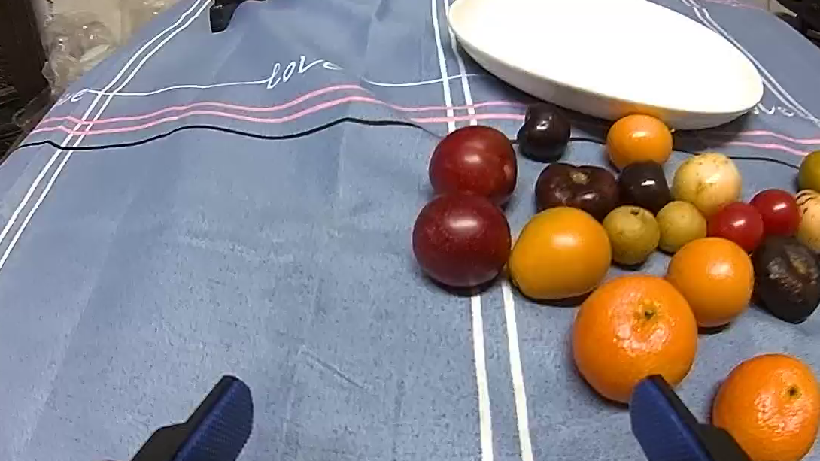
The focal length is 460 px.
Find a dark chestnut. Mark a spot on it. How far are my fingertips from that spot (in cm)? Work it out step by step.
Where the fingertips would meet: at (439, 366), depth: about 13.1 cm
Dark chestnut: at (589, 187), depth: about 20.6 cm
Ahead = object depth - fingertip depth = 20.6 - 13.1 = 7.5 cm
Right of the fingertips: about 6.9 cm
Down from the fingertips: about -6.2 cm
Total distance = sqrt(ahead^2 + right^2 + down^2) = sqrt(7.5^2 + 6.9^2 + (-6.2)^2) = 11.9 cm
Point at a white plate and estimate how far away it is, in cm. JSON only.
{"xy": [610, 55], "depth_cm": 34.2}
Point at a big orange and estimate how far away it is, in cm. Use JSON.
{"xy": [635, 326], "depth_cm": 13.6}
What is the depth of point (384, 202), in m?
0.223
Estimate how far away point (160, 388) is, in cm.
15.3
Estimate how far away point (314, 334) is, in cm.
17.3
